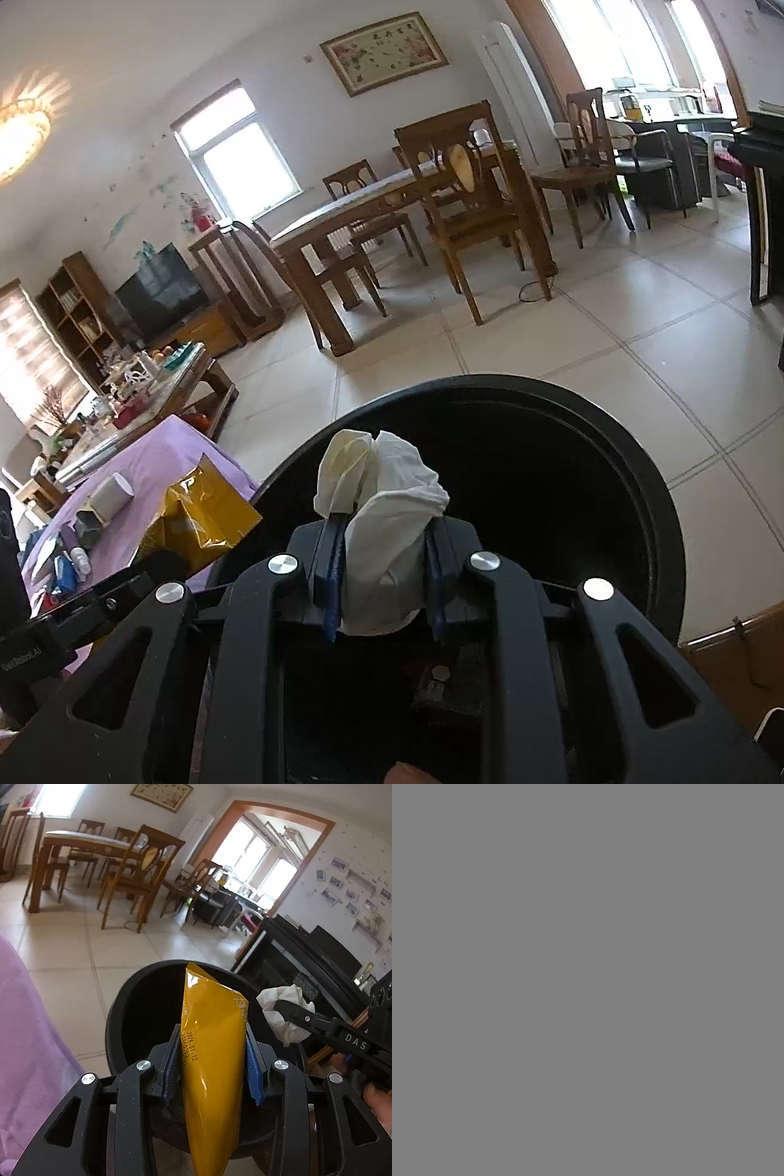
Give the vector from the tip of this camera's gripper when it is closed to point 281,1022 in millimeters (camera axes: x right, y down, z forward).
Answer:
(74, 3, 37)

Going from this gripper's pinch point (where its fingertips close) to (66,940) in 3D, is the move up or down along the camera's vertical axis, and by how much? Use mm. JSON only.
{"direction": "up", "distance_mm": 338}

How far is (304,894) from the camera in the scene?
1.612 metres

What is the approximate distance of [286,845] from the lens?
2.742 metres

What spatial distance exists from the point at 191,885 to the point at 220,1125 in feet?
8.752

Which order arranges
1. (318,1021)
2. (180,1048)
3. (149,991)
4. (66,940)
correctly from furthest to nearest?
(66,940) → (149,991) → (318,1021) → (180,1048)

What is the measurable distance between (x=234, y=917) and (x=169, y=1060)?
3.153m

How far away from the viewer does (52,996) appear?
31.04 inches

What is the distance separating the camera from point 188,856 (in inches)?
102.47

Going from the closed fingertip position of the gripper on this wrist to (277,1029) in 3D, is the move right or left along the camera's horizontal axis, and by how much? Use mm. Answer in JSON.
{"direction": "right", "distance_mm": 71}

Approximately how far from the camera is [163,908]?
2.158 m

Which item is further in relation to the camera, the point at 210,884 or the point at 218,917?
the point at 218,917

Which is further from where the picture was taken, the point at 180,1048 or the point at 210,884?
the point at 210,884

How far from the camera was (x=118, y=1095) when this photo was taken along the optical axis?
57mm

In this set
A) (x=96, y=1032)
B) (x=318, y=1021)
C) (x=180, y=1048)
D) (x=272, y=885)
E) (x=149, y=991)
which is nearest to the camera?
(x=180, y=1048)

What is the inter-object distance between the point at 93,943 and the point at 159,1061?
1450 mm

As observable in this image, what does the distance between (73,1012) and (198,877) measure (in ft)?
7.387

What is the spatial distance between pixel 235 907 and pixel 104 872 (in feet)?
6.995

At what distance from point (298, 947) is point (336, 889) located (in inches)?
36.35

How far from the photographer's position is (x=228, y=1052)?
3.67 inches

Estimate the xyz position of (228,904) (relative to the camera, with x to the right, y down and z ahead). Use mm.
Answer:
(466, -1151, 2636)

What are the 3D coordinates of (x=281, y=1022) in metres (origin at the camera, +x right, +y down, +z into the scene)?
(0.083, 0.041, 0.166)

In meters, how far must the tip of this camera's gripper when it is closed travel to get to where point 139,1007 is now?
0.111

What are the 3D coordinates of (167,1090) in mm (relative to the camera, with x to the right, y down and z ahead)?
(-13, 46, 68)

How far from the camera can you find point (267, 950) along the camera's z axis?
5.596 feet

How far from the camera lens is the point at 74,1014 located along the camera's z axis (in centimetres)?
80.0

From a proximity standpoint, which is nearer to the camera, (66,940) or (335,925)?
(66,940)
